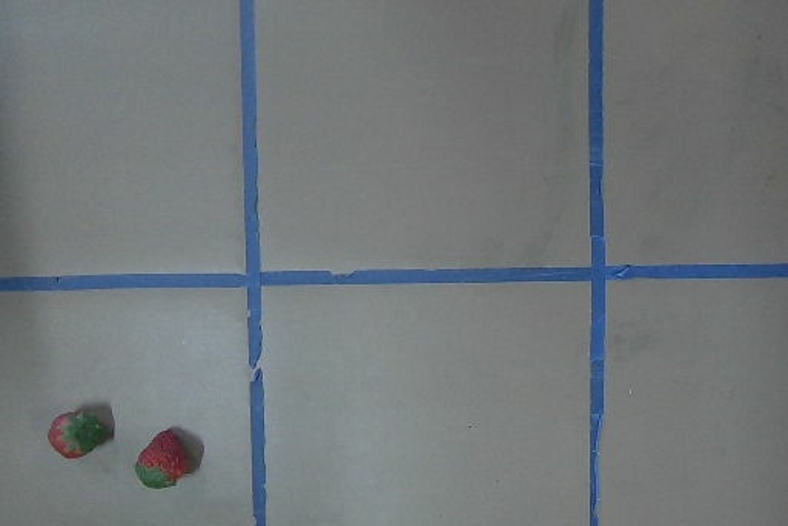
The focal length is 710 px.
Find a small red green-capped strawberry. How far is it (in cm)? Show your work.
Pixel: (77, 431)
Edges: (63, 414), (89, 452)
Span in pixels = sqrt((89 - 63)^2 + (452 - 414)^2) = 46 px
Physical span ≈ 3.1 cm
Depth = focal length * physical span / span in pixels = 710 * 3.1 / 46 = 47.8 cm
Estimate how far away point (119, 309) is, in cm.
50.3
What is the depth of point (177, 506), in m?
0.51
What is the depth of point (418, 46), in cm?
49.4
